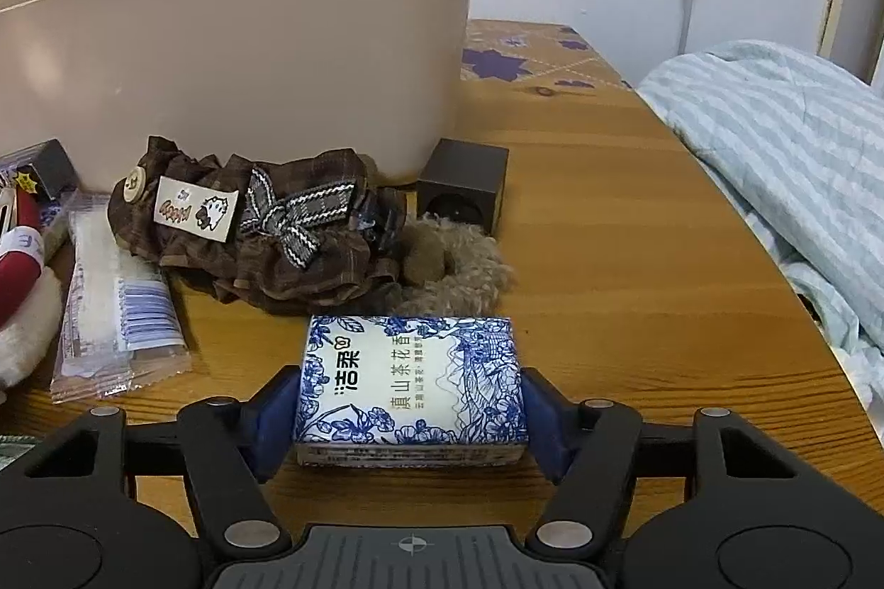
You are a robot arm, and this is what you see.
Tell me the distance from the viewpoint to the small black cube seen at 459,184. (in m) 0.208 metres
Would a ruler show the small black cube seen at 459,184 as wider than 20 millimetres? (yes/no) yes
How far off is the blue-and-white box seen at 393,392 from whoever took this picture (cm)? 12.6 centimetres
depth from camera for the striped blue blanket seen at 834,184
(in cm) 28.0 centimetres
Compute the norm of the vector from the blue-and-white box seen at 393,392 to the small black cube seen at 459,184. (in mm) 105 millimetres
